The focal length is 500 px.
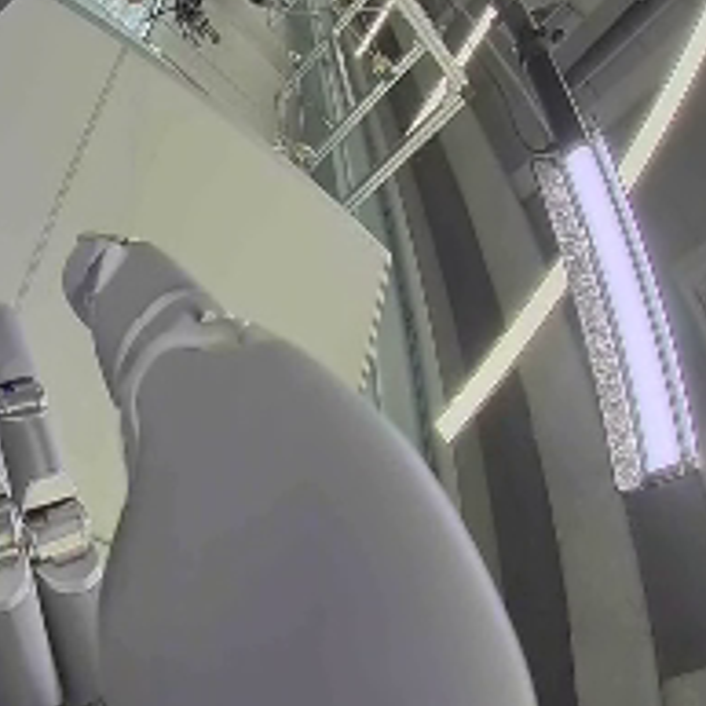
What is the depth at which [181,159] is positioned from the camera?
1.126 meters

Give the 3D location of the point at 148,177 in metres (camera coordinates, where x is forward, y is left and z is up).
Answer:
(1.079, 0.459, 0.342)

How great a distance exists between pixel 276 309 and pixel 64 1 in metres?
0.812

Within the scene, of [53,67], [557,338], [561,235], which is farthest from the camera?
[557,338]

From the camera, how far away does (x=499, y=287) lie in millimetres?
2784

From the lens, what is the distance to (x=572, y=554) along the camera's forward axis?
2.205m

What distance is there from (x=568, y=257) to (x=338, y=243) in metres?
0.802

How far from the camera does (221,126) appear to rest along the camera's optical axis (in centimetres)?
118.5

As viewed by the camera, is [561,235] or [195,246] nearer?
[561,235]

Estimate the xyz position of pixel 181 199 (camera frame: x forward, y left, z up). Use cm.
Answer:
(112.9, 39.5, 30.3)

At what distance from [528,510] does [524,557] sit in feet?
0.614

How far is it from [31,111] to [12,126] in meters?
0.051

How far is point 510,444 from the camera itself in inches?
100.85

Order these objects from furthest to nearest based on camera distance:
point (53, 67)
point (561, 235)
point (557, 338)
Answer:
point (557, 338), point (53, 67), point (561, 235)

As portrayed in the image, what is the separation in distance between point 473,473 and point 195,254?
1842mm

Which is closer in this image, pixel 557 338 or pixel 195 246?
pixel 195 246

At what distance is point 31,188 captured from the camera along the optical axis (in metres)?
0.903

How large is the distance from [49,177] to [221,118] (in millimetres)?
444

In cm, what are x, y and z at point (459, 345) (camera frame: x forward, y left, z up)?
(286.7, -59.8, 3.7)

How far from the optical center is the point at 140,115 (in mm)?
1062

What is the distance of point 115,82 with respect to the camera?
3.347ft

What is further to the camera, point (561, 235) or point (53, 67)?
point (53, 67)

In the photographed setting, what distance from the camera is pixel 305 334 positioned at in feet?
4.389
